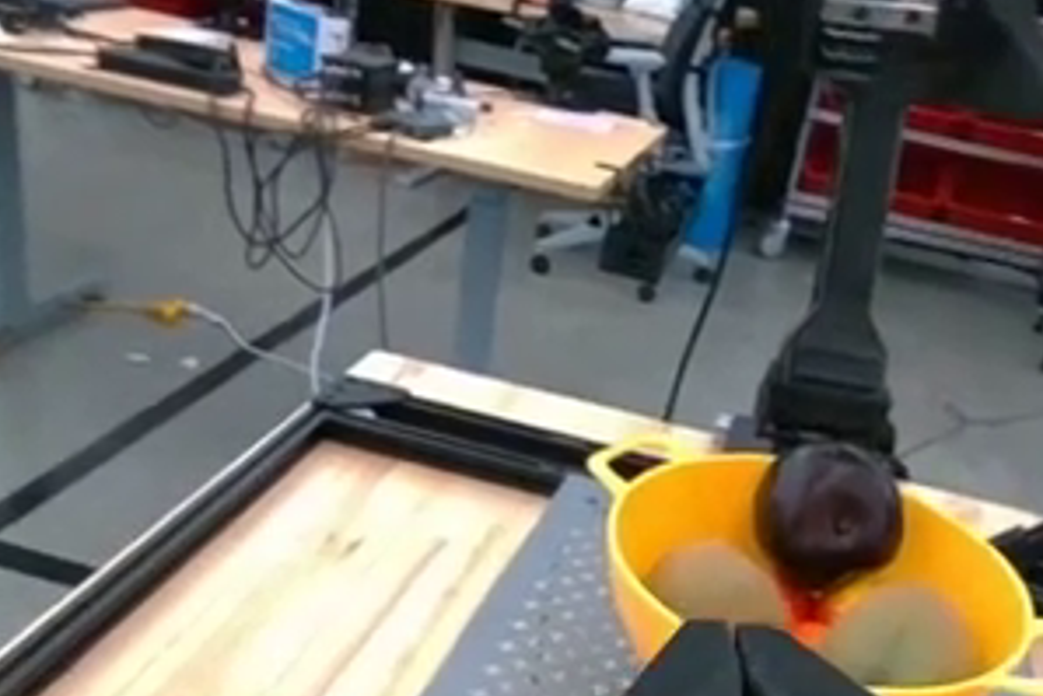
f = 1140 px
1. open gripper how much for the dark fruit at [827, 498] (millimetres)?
54mm
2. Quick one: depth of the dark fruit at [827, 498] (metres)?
0.423m
